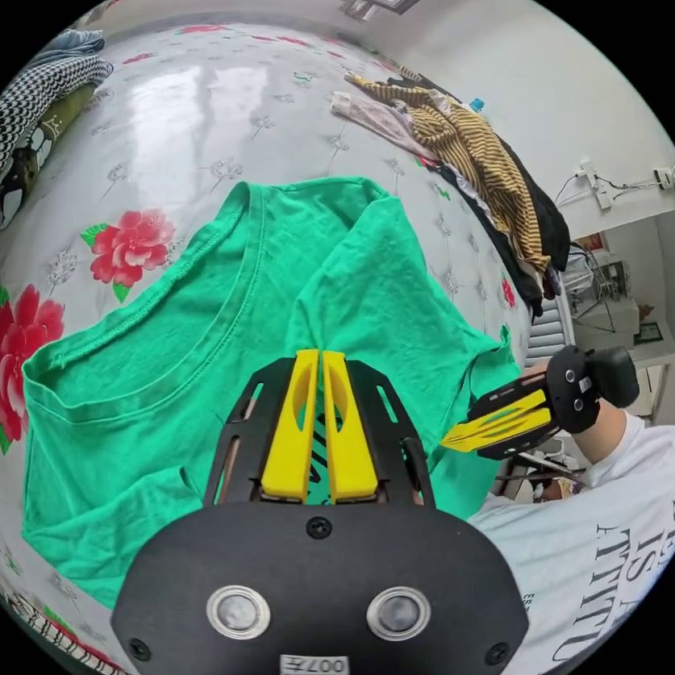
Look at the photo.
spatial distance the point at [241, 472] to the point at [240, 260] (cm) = 16.1
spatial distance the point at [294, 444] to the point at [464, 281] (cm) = 39.0
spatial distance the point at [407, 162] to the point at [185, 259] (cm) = 44.2
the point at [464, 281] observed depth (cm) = 35.3
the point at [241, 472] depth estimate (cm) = 5.8
